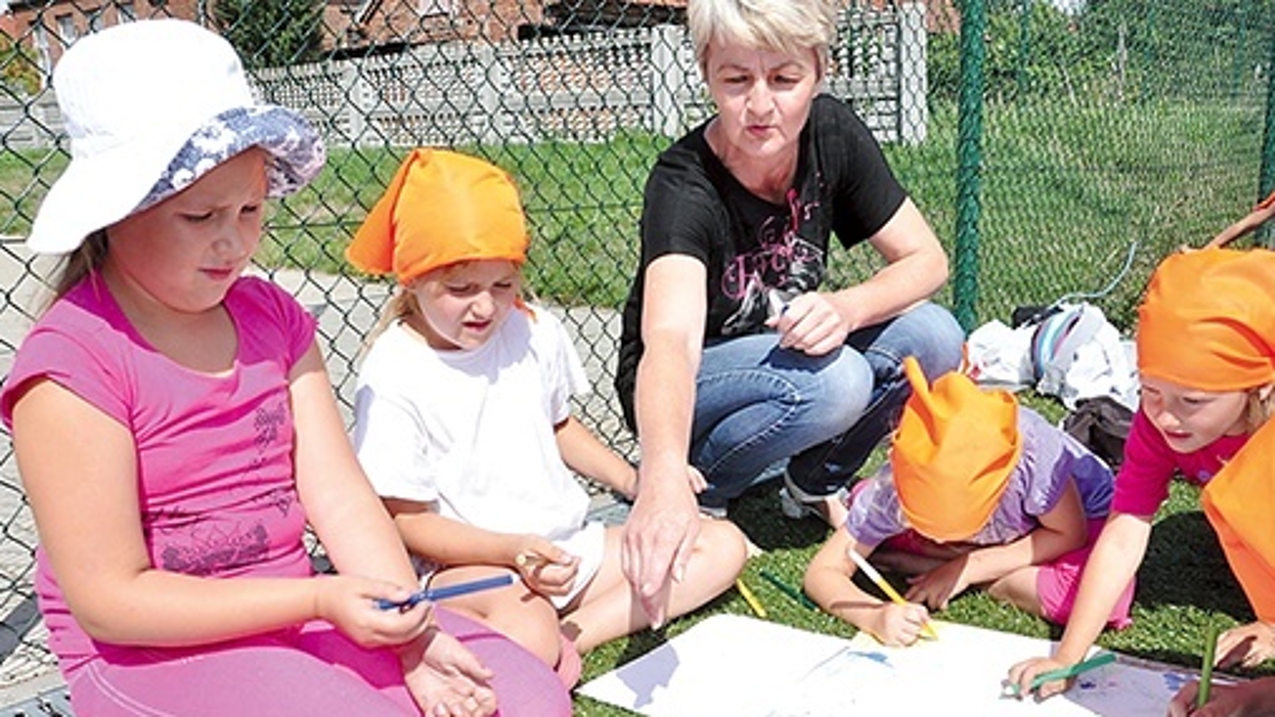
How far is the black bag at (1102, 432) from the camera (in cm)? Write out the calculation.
Opposite edges: (1066, 416), (1122, 462)
True span ~ 17.6 cm
Apparent span = sqrt((1122 - 1066)**2 + (462 - 416)**2) = 72 px
Focal length ~ 1240 px
Depth = focal length * true span / apparent span = 1240 * 17.6 / 72 = 303.1 cm
